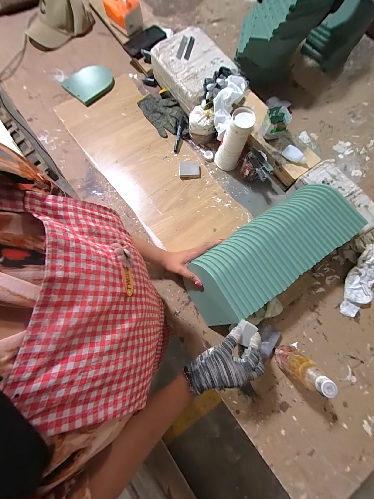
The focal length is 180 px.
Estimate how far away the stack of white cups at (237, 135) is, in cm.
54.7
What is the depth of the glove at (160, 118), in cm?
65.4
